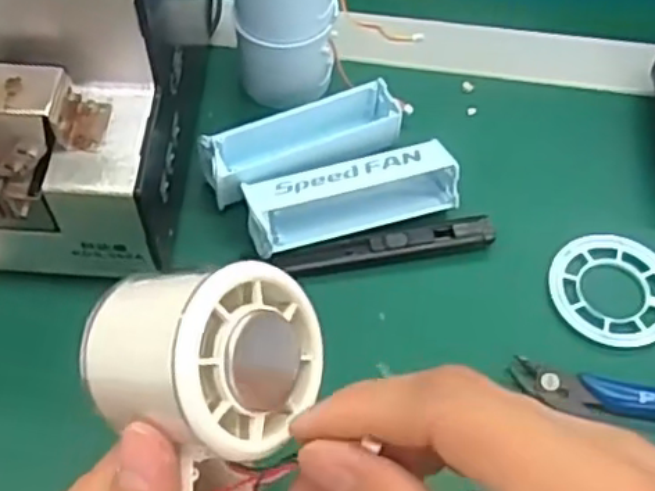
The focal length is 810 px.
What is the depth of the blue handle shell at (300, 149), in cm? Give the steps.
Edge pixels: (203, 175), (399, 103)
True size ~ 10.7 cm
Size in the image = sqrt((399 - 203)**2 + (175 - 103)**2) = 209 px
Distance = focal length * true size / size in the image = 810 * 10.7 / 209 = 41.5 cm
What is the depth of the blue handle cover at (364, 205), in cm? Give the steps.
Edge pixels: (247, 223), (460, 172)
True size ~ 10.7 cm
Size in the image = sqrt((460 - 247)**2 + (223 - 172)**2) = 219 px
Distance = focal length * true size / size in the image = 810 * 10.7 / 219 = 39.6 cm
